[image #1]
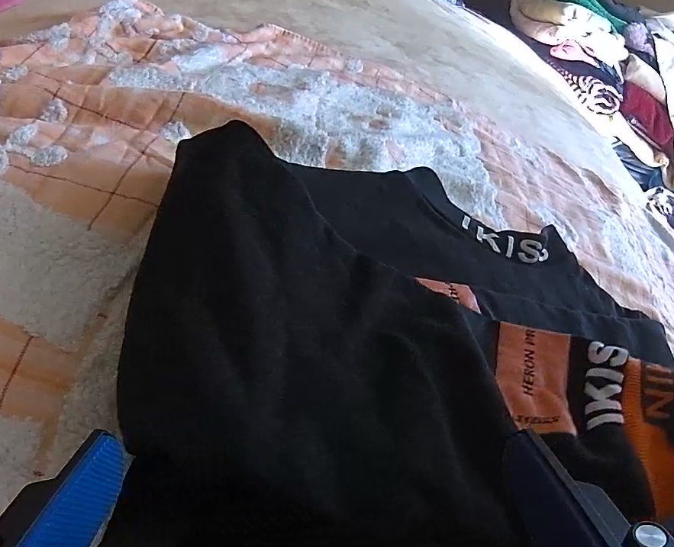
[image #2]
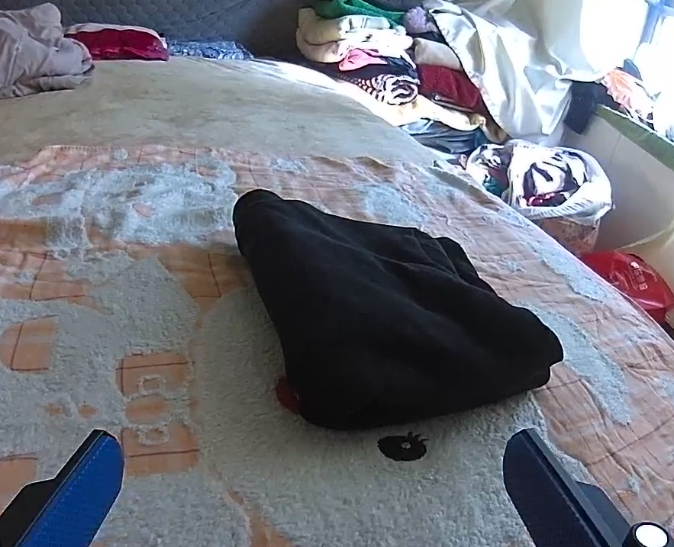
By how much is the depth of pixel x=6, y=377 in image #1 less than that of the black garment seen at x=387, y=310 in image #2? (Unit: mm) 148
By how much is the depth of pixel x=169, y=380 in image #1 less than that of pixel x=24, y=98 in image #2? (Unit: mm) 731
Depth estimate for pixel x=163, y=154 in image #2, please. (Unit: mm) 626
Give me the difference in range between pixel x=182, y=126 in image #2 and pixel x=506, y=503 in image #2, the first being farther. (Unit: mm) 532
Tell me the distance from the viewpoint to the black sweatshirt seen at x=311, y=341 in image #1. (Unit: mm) 165
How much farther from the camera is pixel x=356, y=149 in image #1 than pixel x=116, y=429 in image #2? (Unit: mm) 112
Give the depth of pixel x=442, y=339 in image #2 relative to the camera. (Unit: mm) 289
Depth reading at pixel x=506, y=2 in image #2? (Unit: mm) 1827
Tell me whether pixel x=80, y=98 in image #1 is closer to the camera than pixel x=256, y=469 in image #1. No.
